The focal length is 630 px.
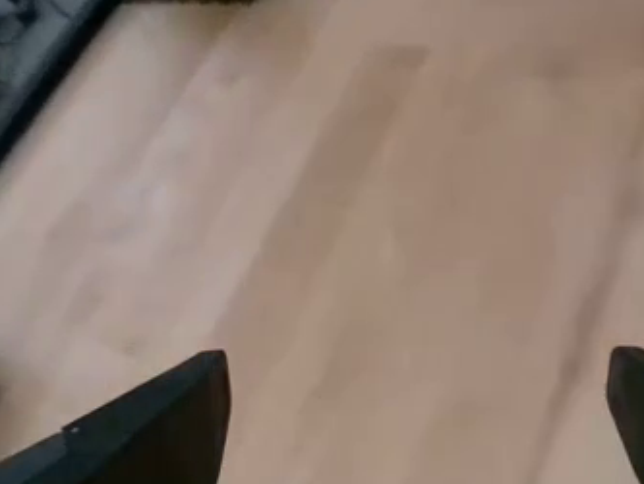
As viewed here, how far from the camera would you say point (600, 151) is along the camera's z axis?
1.032 ft

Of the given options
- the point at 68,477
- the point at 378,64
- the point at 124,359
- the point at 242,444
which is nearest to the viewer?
the point at 68,477

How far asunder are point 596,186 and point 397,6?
0.21 metres

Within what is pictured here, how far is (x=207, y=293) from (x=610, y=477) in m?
0.24

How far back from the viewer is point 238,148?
1.427 feet

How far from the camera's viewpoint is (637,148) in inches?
12.08

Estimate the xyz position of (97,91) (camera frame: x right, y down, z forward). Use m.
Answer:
(-0.191, -0.127, 0.552)

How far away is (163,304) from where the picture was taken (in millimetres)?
387

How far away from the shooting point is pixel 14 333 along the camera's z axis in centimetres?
43.2

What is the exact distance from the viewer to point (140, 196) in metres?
0.45

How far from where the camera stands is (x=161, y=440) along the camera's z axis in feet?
0.26

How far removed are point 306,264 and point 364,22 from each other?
196 mm

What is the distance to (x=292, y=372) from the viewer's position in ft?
1.06

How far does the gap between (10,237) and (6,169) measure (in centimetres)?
8.4

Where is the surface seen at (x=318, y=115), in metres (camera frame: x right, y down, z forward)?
(-0.002, -0.083, 0.419)

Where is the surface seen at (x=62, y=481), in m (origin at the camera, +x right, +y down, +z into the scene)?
(-0.026, 0.024, 0.064)

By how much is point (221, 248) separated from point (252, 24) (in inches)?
8.33

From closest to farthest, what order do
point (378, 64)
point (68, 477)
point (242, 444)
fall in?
point (68, 477) < point (242, 444) < point (378, 64)

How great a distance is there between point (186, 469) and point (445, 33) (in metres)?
0.38

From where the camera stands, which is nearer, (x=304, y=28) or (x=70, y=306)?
(x=70, y=306)

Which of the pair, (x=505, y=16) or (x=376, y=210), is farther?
(x=505, y=16)

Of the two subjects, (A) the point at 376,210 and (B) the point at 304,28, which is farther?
(B) the point at 304,28

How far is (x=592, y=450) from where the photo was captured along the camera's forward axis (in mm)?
243
